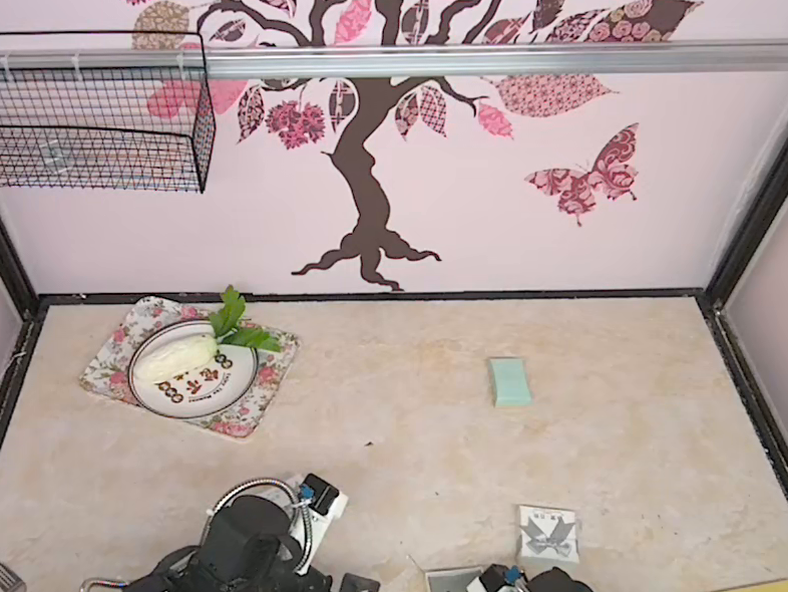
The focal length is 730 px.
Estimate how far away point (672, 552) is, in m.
0.940
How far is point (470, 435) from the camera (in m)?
1.053
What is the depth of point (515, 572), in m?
0.798
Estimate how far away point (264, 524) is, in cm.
63.8
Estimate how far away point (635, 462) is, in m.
1.030
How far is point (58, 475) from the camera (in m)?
1.015
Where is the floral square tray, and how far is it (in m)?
(166, 357), 1.082 m
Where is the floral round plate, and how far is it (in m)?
(179, 369), 1.096 m
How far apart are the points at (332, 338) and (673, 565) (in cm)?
58.5
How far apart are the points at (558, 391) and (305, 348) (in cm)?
39.9
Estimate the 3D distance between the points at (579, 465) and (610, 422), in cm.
9.4
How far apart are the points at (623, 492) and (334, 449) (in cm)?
40.4
